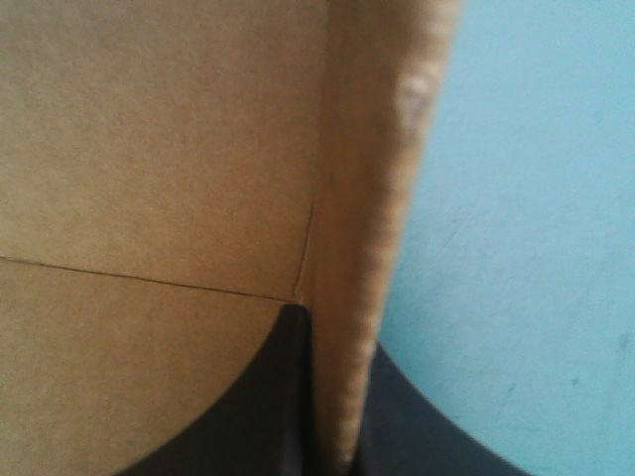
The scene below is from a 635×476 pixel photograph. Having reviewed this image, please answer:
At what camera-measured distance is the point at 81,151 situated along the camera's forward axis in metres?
0.179

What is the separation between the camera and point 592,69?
0.321 metres

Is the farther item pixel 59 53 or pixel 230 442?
pixel 59 53

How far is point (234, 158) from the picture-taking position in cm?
18.0

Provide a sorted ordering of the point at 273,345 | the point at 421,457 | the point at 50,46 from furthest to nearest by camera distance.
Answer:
the point at 50,46 > the point at 273,345 > the point at 421,457

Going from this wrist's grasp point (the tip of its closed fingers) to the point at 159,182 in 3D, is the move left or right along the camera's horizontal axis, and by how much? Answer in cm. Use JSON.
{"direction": "left", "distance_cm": 6.0}

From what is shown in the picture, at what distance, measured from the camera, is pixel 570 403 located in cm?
28.8

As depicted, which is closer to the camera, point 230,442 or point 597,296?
point 230,442

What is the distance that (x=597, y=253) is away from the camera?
0.987 ft

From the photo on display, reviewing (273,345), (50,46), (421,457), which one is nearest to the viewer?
(421,457)

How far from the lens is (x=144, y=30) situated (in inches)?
6.43

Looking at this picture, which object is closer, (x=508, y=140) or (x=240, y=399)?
(x=240, y=399)

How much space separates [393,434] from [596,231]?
285 millimetres

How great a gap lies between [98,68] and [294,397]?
0.138m

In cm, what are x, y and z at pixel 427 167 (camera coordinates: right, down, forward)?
(7.2, -3.1, 31.9)

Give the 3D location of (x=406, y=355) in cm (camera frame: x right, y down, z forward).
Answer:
(5.5, 8.6, 30.0)

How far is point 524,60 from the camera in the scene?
12.83 inches

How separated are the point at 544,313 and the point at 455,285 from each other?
0.176 ft

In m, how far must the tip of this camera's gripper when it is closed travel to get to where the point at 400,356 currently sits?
0.193

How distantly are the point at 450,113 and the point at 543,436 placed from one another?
20.3cm

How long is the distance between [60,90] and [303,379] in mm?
139

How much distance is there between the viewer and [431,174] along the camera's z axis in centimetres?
31.8

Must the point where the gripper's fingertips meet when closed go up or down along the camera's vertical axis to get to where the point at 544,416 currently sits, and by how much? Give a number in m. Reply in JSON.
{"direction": "down", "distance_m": 0.085}

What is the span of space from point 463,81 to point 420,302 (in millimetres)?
149

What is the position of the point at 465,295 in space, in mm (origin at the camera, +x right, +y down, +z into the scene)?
(92, 50, 303)

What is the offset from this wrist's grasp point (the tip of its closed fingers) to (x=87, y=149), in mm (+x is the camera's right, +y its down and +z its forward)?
(-84, -56, 56)

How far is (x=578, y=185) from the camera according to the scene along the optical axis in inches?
12.16
